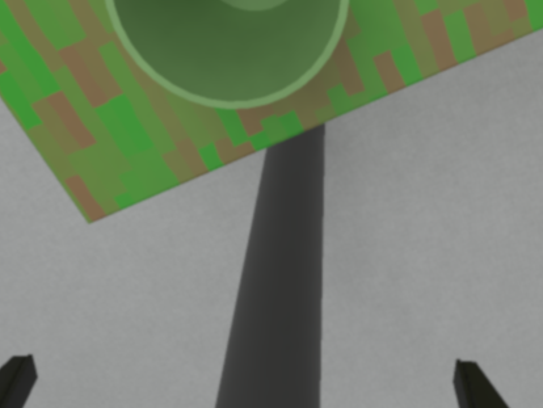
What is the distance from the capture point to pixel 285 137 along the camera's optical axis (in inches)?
15.86

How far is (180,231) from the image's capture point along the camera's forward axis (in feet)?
4.34

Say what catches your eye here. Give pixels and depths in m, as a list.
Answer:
- cup (227, 5): 0.367 m

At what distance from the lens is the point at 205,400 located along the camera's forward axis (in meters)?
1.50

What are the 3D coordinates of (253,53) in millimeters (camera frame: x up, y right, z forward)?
(67, -8, 325)

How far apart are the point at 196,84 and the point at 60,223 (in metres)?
1.10

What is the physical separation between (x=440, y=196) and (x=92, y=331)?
0.73 m

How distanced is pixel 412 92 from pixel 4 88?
0.86 metres

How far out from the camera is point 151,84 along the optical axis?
0.40m

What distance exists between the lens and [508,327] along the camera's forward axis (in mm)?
1369

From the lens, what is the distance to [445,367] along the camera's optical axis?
4.672 feet

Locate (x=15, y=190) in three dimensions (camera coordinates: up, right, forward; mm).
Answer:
(22, -453, 1309)

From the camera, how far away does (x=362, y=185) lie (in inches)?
49.41

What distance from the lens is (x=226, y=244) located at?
1329 millimetres
